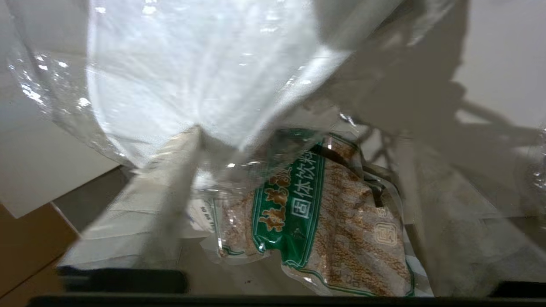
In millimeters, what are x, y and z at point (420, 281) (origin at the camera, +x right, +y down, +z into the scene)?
(140, 122, 266)

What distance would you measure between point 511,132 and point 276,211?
0.778 feet

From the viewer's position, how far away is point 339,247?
0.932 feet

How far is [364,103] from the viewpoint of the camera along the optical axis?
0.315 m

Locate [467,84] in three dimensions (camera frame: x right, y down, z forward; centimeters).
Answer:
(18.2, -6.5, 26.1)

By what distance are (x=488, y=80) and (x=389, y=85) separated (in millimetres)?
85

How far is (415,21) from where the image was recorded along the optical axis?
10.05 inches

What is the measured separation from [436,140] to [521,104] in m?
0.076

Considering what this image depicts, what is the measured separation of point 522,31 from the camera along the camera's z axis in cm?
22.6

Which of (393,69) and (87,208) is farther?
(87,208)

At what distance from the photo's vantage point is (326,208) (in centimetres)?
29.5

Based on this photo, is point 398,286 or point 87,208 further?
point 87,208

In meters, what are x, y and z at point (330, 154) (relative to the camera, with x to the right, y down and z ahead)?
(0.066, 0.001, 0.327)

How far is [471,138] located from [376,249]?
0.147m

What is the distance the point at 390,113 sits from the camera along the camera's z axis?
1.008 feet

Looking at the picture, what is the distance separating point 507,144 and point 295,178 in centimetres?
20.9

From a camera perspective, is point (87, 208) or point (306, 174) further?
point (87, 208)

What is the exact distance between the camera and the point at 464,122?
277 millimetres

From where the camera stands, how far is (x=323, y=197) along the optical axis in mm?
299

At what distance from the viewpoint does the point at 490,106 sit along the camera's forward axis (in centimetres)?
26.1

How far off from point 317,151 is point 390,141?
0.085m
